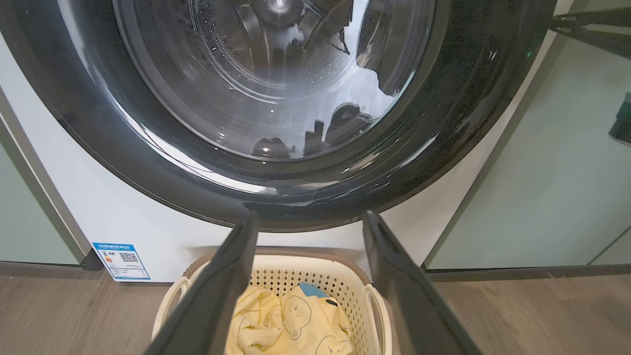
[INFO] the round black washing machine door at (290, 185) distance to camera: 33.9 cm
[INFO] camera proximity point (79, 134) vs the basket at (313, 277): point (79, 134)
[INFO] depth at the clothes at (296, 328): 43.0 cm
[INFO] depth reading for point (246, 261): 8.4 cm
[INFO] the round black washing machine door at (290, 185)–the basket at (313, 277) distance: 21.9 cm
